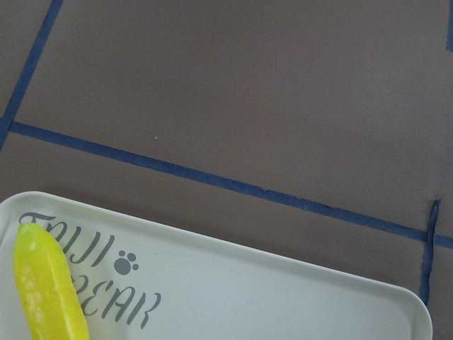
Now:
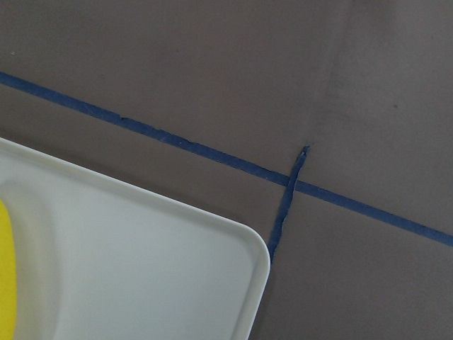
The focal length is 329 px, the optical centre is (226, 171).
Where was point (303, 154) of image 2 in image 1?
[436, 208]
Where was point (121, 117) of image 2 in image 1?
[264, 190]
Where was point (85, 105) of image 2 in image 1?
[230, 181]
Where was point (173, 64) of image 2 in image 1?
[304, 133]
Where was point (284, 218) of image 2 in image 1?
[429, 274]
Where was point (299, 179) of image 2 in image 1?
[436, 233]
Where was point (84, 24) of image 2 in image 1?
[217, 103]
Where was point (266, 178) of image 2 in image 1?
[406, 235]
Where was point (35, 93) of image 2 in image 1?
[182, 175]
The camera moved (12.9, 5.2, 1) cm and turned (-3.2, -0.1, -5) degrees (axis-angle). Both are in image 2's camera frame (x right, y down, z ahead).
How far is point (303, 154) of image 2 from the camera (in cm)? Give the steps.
Match in image 1: (436, 208)
Lens distortion: small
With the camera's turn undone = (436, 208) rotated by (3.2, 0.1, 5) degrees = (432, 208)
Disparity in x = 432 - 303 = 129 px
Pixels from centre = 432 - 226 = 206 px
Depth = (focal length × move right - pixels from centre × move ahead) / disparity = (329 × 12.9 - 206 × 1) / 129 = (4244.1 - 206) / 129 = 4038.1 / 129 = 31.3 cm
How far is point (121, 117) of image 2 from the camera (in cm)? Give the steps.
Match in image 1: (264, 190)
Lens distortion: small
With the camera's turn undone = (264, 190) rotated by (3.2, 0.1, 5) degrees = (264, 175)
Disparity in x = 264 - 121 = 143 px
Pixels from centre = 264 - 226 = 38 px
Depth = (focal length × move right - pixels from centre × move ahead) / disparity = (329 × 12.9 - 38 × 1) / 143 = (4244.1 - 38) / 143 = 4206.1 / 143 = 29.4 cm
